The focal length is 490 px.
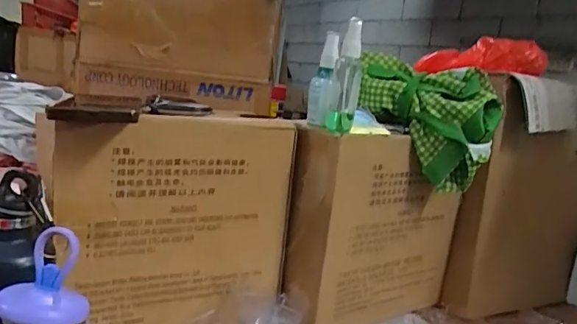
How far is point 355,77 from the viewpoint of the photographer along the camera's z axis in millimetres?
613

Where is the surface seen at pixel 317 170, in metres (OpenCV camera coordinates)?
(0.037, 0.011, 0.612)

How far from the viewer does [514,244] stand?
0.80 meters

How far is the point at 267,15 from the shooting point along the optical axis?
2.590 ft

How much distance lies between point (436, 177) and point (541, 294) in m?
0.38

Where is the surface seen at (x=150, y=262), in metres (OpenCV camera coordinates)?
(-0.161, 0.117, 0.566)

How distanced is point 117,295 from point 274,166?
23.9 centimetres

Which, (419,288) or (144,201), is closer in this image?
(144,201)

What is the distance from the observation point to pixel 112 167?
53.3cm

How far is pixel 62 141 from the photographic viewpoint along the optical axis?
20.33 inches

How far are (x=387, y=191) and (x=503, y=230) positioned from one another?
0.839ft

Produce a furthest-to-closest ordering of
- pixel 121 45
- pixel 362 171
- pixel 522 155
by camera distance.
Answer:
pixel 121 45
pixel 522 155
pixel 362 171

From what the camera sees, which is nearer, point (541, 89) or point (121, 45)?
point (541, 89)

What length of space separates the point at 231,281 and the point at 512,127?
0.48 meters

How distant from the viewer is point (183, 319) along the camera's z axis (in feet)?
1.95

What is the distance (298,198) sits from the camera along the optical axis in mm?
644

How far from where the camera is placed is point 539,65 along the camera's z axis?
76.8 cm

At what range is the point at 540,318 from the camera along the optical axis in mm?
754

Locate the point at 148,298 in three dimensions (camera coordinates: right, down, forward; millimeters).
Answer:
(-166, 162, 574)

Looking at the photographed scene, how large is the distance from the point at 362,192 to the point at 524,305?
0.42 m

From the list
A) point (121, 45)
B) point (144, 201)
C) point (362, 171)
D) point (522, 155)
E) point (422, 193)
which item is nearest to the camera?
point (144, 201)

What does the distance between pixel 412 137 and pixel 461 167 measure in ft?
0.24

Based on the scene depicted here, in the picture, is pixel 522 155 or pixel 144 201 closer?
pixel 144 201
